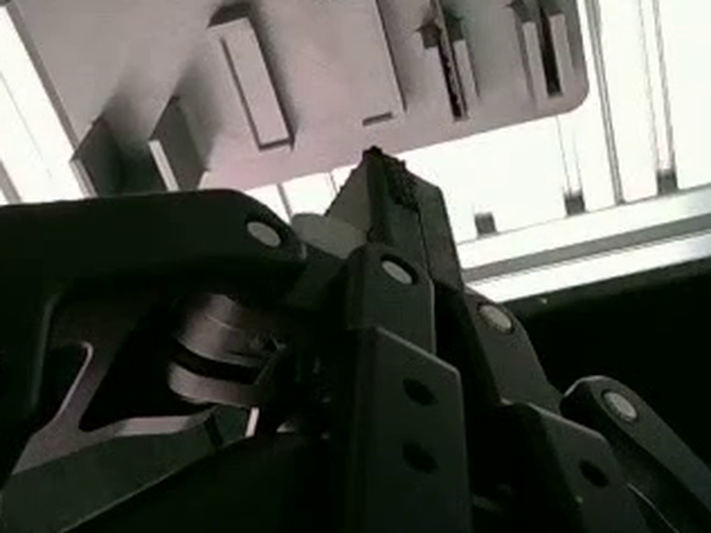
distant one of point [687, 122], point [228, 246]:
Point [687, 122]
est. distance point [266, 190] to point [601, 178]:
0.145 meters
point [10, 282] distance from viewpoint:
0.088 meters
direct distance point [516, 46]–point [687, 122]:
0.083 meters
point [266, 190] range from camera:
0.390 meters
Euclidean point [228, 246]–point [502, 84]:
0.267 meters
